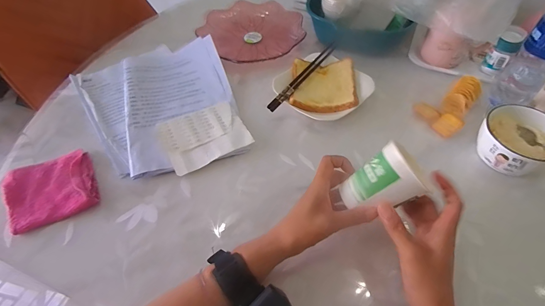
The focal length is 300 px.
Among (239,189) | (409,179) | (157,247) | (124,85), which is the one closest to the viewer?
(409,179)

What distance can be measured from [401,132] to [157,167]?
0.40 m

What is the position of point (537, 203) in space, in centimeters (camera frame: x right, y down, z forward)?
(37.8, 7.2, 40.7)

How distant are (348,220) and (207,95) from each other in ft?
1.20

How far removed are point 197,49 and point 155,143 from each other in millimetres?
234

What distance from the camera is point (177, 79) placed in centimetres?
59.1

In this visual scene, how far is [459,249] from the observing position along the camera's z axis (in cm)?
38.5

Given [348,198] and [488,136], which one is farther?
[488,136]

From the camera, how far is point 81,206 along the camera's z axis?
433 mm

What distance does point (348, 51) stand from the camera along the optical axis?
2.172ft

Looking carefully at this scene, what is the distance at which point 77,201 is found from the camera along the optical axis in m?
0.43

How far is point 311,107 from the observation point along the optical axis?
0.52 m

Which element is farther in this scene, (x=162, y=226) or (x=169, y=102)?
(x=169, y=102)

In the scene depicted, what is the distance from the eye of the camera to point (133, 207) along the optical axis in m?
0.44

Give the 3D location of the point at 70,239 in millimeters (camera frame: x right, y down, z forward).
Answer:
(-277, 119, 416)

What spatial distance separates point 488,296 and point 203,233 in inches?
14.52

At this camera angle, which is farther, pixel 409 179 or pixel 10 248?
pixel 10 248

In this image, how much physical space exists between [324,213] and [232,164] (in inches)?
7.64

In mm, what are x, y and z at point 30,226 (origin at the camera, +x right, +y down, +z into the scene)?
(-334, 102, 421)

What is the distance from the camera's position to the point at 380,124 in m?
0.51

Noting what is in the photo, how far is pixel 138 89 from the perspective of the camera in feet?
1.84

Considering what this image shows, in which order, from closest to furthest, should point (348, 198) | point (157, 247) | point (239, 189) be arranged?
point (348, 198), point (157, 247), point (239, 189)

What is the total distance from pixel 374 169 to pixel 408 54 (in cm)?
40.9
